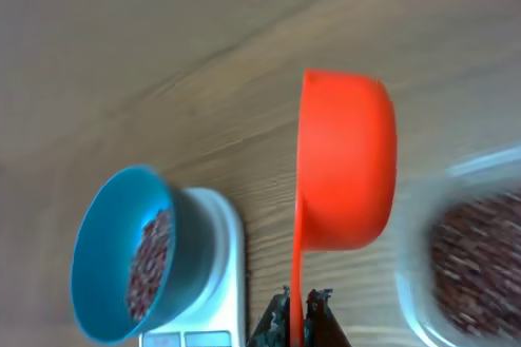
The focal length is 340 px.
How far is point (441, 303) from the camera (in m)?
0.230
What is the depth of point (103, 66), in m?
0.522
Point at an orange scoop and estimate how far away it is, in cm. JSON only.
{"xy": [346, 161], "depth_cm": 9.4}
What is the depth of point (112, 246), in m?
0.392
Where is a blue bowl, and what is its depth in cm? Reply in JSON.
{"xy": [135, 194], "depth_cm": 38.3}
